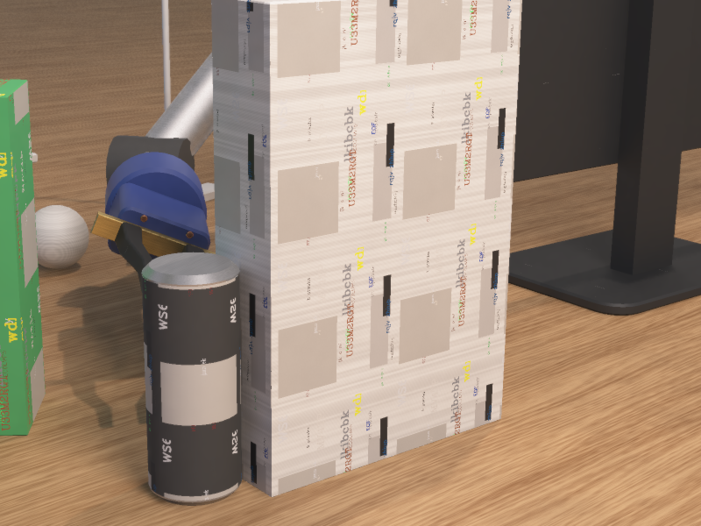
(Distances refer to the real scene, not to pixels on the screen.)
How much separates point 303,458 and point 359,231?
13.4 centimetres

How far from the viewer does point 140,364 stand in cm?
92.9

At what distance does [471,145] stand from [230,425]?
0.218m

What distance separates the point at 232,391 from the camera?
71.0cm

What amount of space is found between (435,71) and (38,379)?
33.2 centimetres

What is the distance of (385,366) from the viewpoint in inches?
29.99

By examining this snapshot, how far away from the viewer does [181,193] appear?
3.118 ft

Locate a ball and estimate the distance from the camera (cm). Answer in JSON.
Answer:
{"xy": [60, 237], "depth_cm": 112.4}

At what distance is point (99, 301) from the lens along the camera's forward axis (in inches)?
42.02

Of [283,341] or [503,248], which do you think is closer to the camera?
[283,341]

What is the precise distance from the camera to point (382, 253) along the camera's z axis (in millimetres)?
740

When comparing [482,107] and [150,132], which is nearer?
[482,107]

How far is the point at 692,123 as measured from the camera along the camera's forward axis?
1174 mm

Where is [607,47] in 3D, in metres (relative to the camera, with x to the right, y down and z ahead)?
(0.215, -0.180, 1.076)

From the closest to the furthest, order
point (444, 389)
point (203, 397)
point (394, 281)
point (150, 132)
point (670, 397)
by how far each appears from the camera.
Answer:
1. point (203, 397)
2. point (394, 281)
3. point (444, 389)
4. point (670, 397)
5. point (150, 132)

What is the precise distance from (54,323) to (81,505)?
0.317 m

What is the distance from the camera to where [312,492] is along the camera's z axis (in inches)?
29.00

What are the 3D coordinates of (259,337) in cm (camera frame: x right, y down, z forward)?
(-5.0, 4.1, 71.0)
